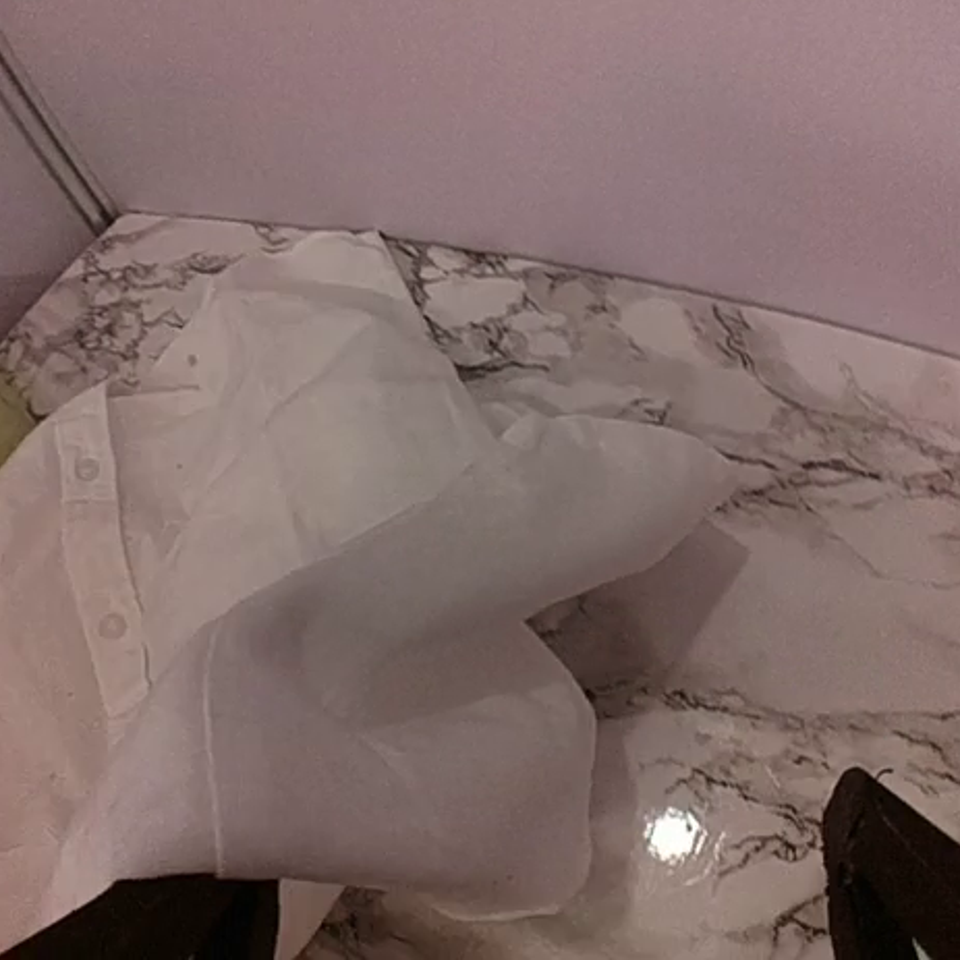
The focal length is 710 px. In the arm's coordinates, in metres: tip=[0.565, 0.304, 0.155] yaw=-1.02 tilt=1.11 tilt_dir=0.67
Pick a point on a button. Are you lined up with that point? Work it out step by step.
Button: at (113, 627)
Going straight down, the gripper lands at: (646, 875)
Offset right in the image ≈ -0.242 m
Offset up in the image ≈ 0.101 m
Image right, in the arm's axes = (cos(yaw), sin(yaw)) = (cos(-1.02), sin(-1.02)) = (0.523, -0.852)
Image up, in the arm's axes = (-sin(yaw), cos(yaw)) = (0.852, 0.523)
Move = offset right × image right + offset up × image up = -0.242 × (0.523, -0.852) + 0.101 × (0.852, 0.523) = (-0.041, 0.259) m
Target = tip + move = (0.565, 0.304) + (-0.041, 0.259) = (0.524, 0.563) m
Distance to move = √((-0.041)² + 0.259²) = 0.262 m
Lined up (within 0.02 m)? 0.262 ≥ 0.02, so no
